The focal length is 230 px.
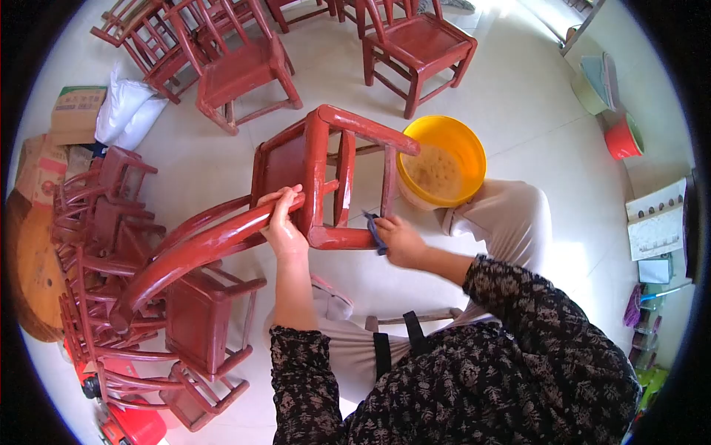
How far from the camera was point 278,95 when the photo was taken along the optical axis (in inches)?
36.37

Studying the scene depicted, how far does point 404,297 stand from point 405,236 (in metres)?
0.431

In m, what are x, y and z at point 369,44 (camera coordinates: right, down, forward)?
(0.057, -0.651, 0.635)

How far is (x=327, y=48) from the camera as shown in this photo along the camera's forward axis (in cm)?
113.8

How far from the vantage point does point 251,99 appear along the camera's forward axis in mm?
975

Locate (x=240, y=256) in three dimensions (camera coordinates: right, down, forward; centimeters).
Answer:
(-46.7, 13.0, 85.0)

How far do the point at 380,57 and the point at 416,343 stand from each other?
884mm

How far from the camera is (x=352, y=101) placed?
1.227 m

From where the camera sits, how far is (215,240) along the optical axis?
27.4 cm

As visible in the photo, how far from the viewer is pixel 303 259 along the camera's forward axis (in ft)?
1.183

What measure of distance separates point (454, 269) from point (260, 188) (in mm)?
545

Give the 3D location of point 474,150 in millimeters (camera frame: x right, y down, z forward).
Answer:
(365, -223, 595)

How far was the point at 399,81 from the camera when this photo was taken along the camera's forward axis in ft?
3.242

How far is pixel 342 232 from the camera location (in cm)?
43.5

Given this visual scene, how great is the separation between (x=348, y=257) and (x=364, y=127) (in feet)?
1.586

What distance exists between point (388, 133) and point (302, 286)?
14.43 inches

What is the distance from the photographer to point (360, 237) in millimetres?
462
